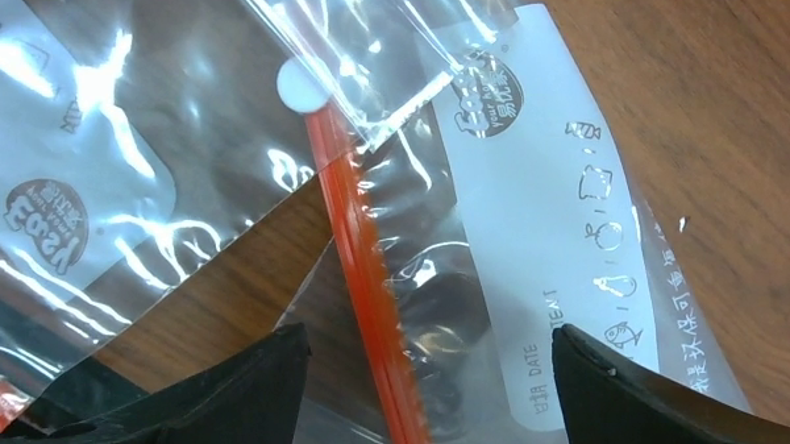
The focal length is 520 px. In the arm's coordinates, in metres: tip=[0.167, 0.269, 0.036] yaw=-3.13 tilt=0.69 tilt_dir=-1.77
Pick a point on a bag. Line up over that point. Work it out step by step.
Bag: at (464, 268)
Going straight down, the gripper lands at: (418, 318)
Gap right in the picture ≈ 0.014 m
Gap up in the picture ≈ 0.017 m
Picture right, in the arm's axes = (cos(yaw), sin(yaw)) = (cos(-3.13), sin(-3.13)) = (-1.000, -0.012)
Picture up, in the arm's axes = (-sin(yaw), cos(yaw)) = (0.012, -1.000)
Move = gap right × picture right + gap up × picture up = 0.014 × (-1.000, -0.012) + 0.017 × (0.012, -1.000) = (-0.014, -0.017) m
Goal = tip + move = (0.167, 0.269) + (-0.014, -0.017) = (0.153, 0.252) m
Distance to move = √((-0.014)² + (-0.017)²) = 0.022 m
Lined up already (within 0.02 m)? 0.022 ≥ 0.02, so no
